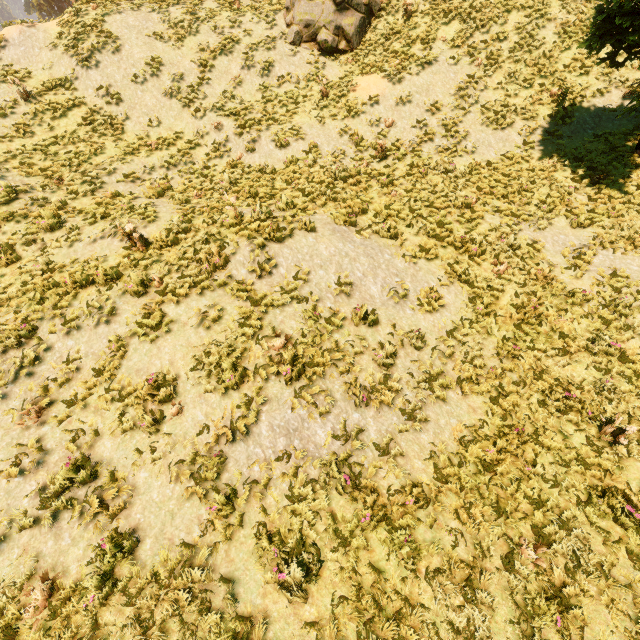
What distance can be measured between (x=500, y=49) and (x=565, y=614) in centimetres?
1932

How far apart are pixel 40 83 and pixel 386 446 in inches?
766

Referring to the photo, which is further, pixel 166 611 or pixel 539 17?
pixel 539 17

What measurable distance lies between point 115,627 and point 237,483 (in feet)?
7.42

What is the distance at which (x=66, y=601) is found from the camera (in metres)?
4.52

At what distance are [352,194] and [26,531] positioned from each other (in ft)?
37.1

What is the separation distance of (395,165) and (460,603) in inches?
506

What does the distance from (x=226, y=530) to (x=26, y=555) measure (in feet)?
9.88

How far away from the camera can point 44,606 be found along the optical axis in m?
4.48

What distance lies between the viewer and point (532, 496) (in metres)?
5.94

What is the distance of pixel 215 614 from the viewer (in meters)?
4.39

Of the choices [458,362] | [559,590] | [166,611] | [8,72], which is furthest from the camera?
[8,72]

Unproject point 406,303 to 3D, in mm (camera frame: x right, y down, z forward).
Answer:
(2312, -441, 8555)

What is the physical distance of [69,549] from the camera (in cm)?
496

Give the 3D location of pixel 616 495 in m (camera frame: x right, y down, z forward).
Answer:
(5.35, 3.16, 5.77)

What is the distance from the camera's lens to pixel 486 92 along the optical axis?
543 inches

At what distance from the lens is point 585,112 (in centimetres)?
1287

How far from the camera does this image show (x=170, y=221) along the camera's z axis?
969 cm

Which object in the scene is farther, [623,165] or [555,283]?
[623,165]

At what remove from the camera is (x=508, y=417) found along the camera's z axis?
23.2 feet

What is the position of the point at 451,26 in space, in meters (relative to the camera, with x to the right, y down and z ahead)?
(6.02, -13.43, 14.64)

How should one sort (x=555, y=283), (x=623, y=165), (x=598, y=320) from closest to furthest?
(x=598, y=320)
(x=555, y=283)
(x=623, y=165)

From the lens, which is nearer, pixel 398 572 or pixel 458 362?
pixel 398 572
